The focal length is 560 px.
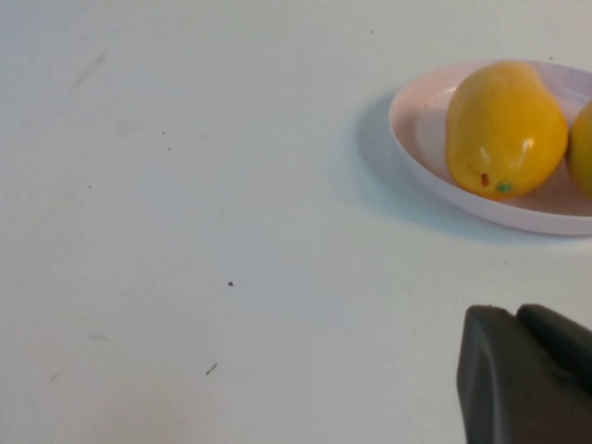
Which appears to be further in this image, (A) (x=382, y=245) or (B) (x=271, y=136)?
(B) (x=271, y=136)

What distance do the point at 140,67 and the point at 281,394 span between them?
1.092ft

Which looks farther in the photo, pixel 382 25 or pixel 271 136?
pixel 382 25

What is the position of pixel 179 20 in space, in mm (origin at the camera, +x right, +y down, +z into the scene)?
(-109, -202, 543)

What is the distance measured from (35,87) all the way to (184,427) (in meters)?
0.331

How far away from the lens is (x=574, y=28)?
0.518 metres

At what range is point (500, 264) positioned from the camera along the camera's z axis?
0.295 meters

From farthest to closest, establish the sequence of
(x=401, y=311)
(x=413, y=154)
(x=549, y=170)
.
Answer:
(x=413, y=154), (x=549, y=170), (x=401, y=311)

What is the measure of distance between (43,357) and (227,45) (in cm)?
33.4

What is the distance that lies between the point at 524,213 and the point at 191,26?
37.1 centimetres

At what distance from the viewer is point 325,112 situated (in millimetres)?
412

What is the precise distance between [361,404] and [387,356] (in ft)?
0.090

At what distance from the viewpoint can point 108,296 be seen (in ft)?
0.922

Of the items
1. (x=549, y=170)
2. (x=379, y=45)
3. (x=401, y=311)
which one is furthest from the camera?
(x=379, y=45)

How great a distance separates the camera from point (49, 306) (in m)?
0.277

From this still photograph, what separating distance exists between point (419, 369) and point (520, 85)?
0.172 metres

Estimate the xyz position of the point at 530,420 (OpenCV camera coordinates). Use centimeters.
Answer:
(2.9, 2.4, 7.0)

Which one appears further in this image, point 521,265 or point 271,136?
point 271,136

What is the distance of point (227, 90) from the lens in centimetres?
43.9

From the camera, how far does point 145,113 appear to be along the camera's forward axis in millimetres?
414

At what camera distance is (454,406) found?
0.234m

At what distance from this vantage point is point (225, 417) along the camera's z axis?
0.758 ft

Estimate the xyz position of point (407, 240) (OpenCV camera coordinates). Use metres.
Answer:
(0.064, 0.006, 0.309)
